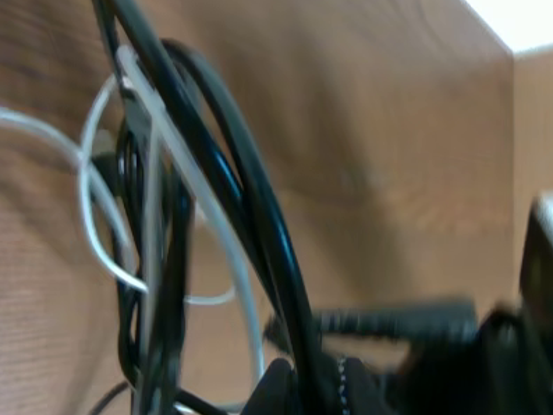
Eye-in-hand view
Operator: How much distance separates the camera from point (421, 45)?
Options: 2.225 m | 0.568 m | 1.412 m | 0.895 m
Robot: 0.568 m
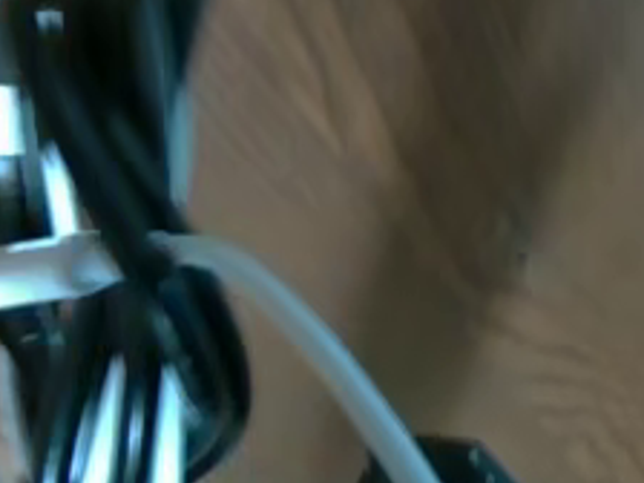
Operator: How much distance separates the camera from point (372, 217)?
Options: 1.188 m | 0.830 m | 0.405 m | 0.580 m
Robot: 0.405 m
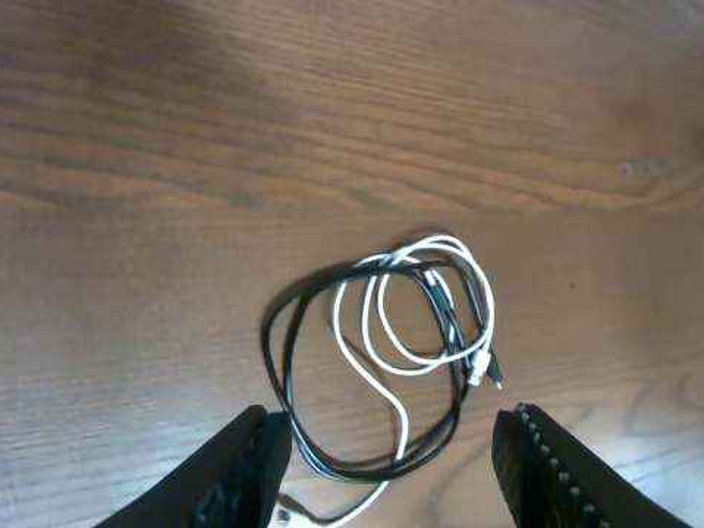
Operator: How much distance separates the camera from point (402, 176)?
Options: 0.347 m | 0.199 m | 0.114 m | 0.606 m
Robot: 0.347 m
